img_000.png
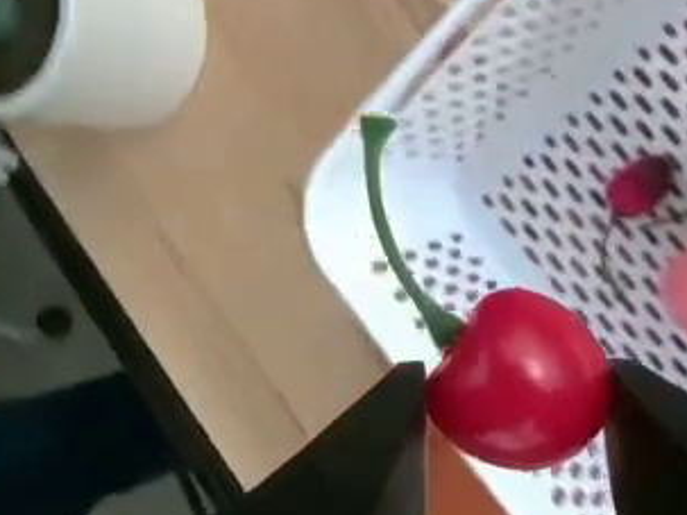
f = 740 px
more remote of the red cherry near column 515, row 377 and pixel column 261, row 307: pixel column 261, row 307
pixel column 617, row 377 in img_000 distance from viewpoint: 0.09 m
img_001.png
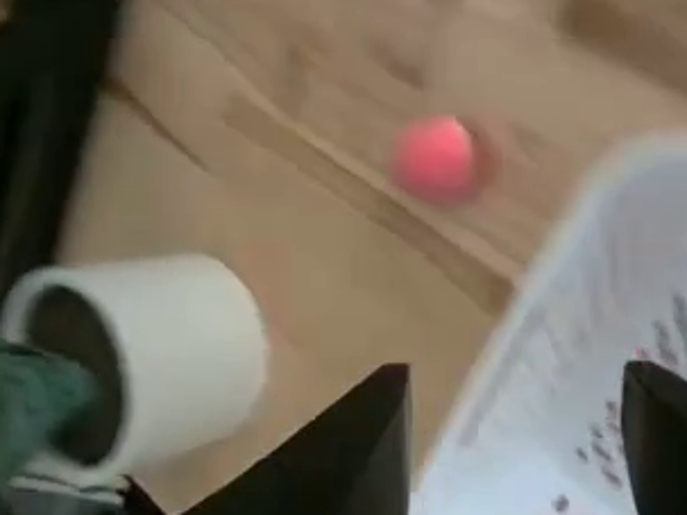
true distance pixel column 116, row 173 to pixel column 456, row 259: 0.21 m
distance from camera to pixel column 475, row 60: 0.28 m
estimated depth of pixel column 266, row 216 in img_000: 0.35 m
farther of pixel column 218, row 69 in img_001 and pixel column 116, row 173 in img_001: pixel column 116, row 173 in img_001
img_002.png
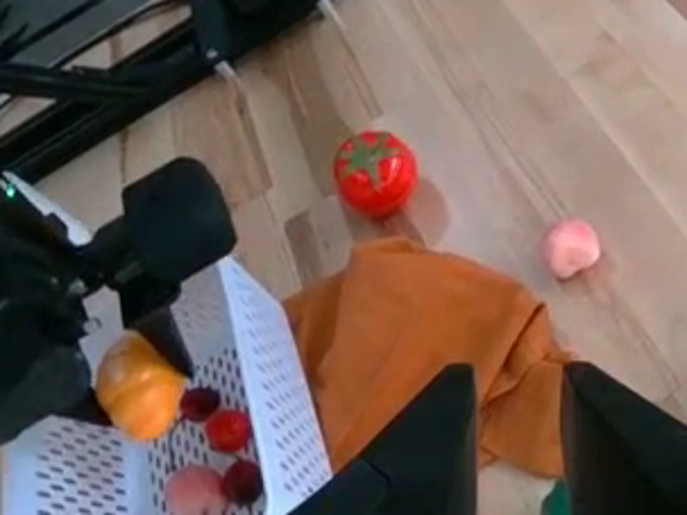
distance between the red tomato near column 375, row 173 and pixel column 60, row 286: 0.21 m
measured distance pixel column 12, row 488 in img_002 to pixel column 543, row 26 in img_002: 0.44 m
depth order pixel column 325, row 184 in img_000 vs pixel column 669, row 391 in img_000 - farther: pixel column 325, row 184 in img_000
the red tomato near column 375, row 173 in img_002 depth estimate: 0.47 m
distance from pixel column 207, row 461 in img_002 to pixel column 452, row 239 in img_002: 0.20 m
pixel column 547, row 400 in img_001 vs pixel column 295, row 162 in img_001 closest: pixel column 547, row 400 in img_001
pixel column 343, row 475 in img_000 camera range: 0.07 m
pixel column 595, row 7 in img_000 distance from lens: 0.23 m
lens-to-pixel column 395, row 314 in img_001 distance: 0.31 m
